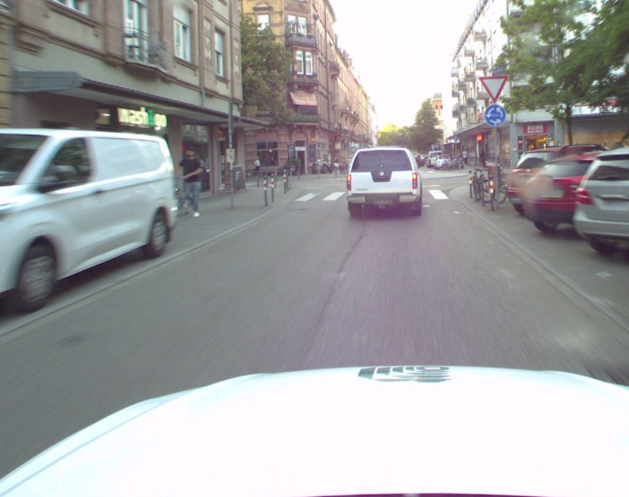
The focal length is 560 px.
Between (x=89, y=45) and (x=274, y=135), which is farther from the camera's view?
(x=274, y=135)

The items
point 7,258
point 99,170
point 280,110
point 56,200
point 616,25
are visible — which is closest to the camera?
point 7,258

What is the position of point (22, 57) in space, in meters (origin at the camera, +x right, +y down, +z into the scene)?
(-5.94, -3.97, 12.01)

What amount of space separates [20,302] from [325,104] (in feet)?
176

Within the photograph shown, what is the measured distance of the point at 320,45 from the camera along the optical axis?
54221mm

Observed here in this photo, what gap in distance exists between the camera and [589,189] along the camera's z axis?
23.8ft

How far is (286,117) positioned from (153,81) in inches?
1081

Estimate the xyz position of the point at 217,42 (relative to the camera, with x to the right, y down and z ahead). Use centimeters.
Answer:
(-420, -899, 2430)

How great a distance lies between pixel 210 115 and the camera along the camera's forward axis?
65.7 ft

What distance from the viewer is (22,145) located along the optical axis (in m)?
6.95

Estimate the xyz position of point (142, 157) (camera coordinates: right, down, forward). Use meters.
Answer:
(-2.55, -1.42, 8.82)

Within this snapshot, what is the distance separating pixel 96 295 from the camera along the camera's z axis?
699cm

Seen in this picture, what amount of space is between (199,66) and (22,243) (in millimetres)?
17379

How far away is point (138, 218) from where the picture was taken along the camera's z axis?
8592mm

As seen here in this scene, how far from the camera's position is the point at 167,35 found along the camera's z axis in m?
18.5

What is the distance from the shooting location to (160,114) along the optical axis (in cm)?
1830

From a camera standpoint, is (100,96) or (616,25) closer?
(616,25)

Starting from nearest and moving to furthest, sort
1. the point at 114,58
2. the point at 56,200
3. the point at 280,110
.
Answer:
the point at 56,200 < the point at 114,58 < the point at 280,110

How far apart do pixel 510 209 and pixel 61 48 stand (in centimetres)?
1147

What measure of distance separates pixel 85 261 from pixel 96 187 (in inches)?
34.6

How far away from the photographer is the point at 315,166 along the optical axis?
4992cm

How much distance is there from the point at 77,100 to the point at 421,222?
8.64m

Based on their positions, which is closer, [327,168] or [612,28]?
[612,28]
